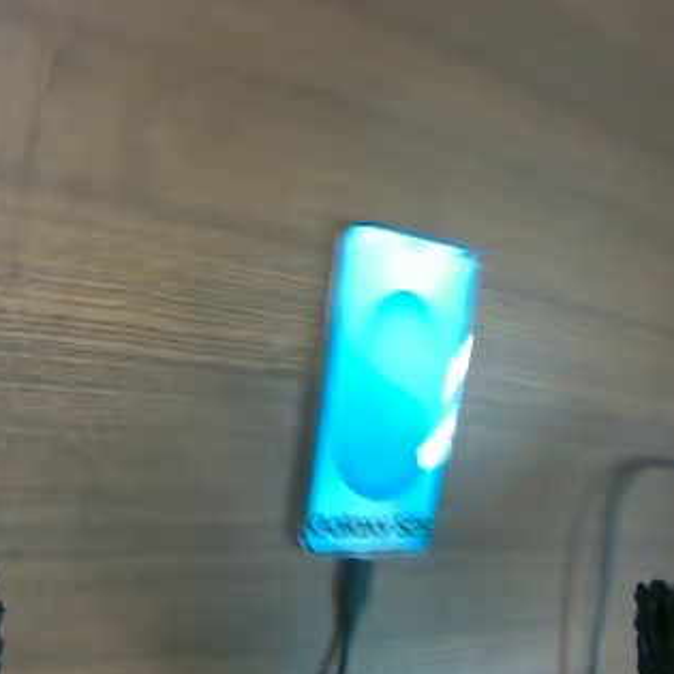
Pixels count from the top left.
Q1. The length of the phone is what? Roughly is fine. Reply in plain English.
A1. The estimate for the length of the phone is 6 in.

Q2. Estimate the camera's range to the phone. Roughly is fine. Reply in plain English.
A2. The estimated depth of the phone from the camera is 12 in.

